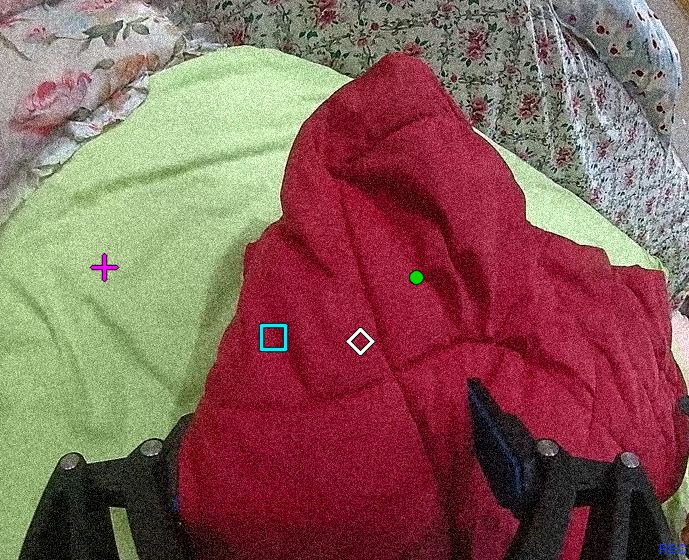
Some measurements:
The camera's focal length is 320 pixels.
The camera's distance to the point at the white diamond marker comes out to 0.104 m.
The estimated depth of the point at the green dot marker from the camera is 0.118 m.
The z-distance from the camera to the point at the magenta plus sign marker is 0.180 m.
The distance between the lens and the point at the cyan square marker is 0.104 m.
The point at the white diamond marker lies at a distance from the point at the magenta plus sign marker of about 0.193 m.
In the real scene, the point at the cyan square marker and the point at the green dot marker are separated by 0.057 m, point to point.
